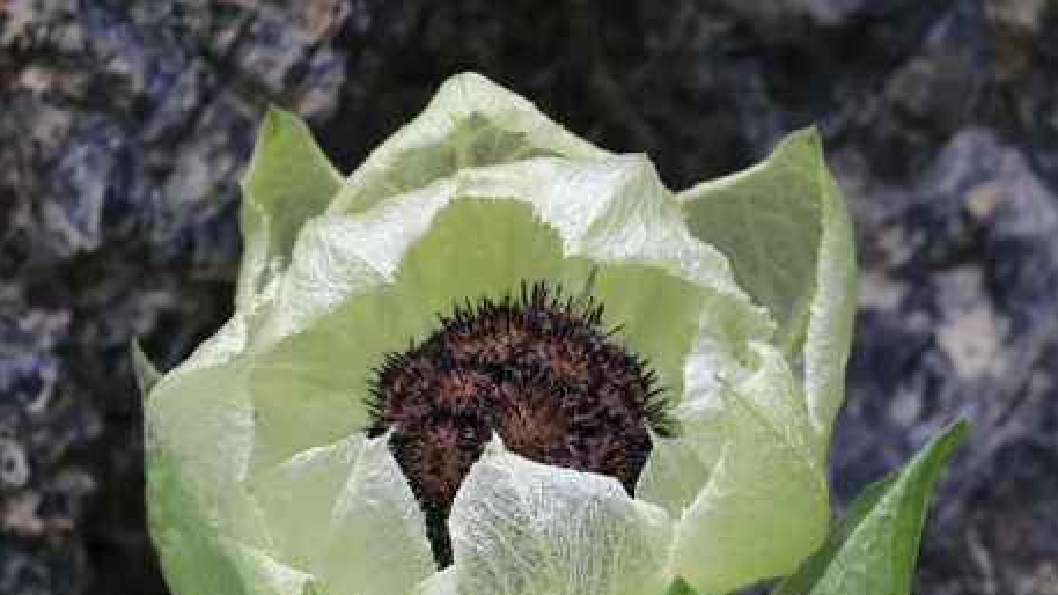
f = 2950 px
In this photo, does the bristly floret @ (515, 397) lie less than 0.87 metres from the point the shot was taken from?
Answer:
Yes.
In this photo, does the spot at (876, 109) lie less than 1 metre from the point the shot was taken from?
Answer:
Yes.
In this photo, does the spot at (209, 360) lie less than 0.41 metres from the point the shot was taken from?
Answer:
No.
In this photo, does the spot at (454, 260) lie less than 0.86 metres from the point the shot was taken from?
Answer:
Yes.
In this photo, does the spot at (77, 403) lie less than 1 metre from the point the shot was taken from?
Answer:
Yes.
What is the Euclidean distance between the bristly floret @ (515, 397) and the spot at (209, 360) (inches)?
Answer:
Best guess: 2.3 inches.
